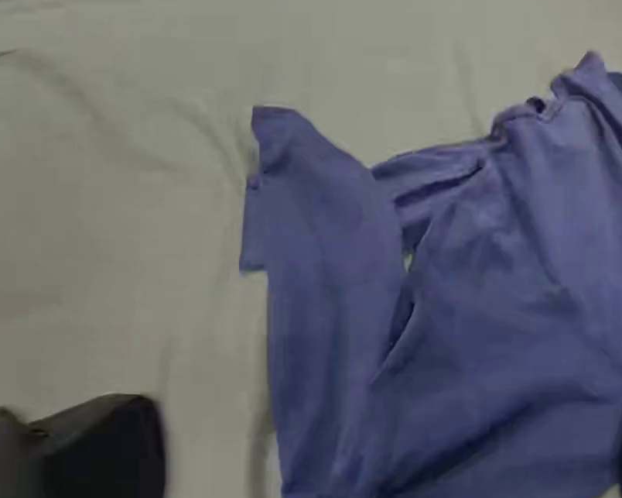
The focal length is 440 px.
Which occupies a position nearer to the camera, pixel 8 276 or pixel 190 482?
pixel 190 482

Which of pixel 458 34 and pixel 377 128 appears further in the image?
pixel 458 34

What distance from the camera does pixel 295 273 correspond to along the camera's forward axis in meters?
0.26

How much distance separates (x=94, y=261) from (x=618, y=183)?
0.39 m

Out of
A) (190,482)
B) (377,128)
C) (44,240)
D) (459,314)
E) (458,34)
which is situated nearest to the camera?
(190,482)

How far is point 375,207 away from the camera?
0.28 meters

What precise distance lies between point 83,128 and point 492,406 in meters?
0.40

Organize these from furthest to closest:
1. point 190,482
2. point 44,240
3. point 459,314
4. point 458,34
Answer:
point 458,34 → point 44,240 → point 459,314 → point 190,482

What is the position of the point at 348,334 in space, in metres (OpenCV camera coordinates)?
(0.019, 0.047, 0.236)

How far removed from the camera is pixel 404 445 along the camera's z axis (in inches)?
7.67

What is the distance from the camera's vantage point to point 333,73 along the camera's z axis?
0.42 metres

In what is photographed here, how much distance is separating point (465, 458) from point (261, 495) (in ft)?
0.32

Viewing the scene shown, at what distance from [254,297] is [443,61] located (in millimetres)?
348

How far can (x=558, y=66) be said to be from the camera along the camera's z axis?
444 millimetres

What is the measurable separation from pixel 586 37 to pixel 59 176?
69.8cm

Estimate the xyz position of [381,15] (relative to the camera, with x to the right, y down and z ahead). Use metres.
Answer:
(0.088, -0.317, 0.536)

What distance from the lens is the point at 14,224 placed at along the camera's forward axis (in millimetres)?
303

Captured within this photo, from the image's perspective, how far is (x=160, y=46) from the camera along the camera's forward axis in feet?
1.58

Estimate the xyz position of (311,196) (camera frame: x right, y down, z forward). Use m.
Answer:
(0.000, -0.035, 0.296)

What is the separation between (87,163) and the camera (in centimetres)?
34.6

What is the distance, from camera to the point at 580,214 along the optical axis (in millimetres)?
271

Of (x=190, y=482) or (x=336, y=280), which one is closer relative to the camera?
(x=190, y=482)

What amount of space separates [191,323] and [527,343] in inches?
7.48
